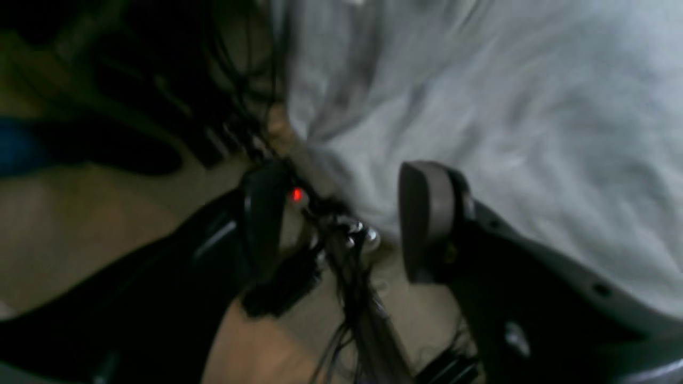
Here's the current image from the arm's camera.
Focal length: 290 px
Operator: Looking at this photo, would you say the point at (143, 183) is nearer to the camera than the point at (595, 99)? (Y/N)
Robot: N
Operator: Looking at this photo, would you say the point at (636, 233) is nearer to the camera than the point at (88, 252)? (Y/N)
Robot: Y
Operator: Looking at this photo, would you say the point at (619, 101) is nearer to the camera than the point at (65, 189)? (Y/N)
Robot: Y
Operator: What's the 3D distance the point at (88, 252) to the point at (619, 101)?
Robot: 114.1 cm
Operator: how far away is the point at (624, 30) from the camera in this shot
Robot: 17.2 cm
